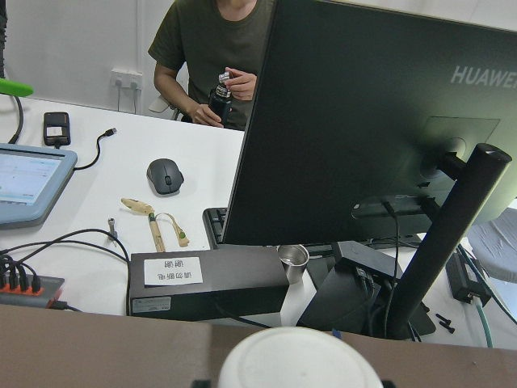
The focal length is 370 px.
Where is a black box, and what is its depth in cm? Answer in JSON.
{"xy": [245, 279], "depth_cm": 55.0}
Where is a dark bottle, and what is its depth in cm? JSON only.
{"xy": [220, 101], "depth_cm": 114.5}
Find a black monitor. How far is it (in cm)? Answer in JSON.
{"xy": [370, 92], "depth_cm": 39.2}
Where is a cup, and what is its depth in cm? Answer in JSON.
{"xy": [293, 255], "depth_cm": 65.7}
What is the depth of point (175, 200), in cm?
76.8
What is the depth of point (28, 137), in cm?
84.9
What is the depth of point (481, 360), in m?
0.47
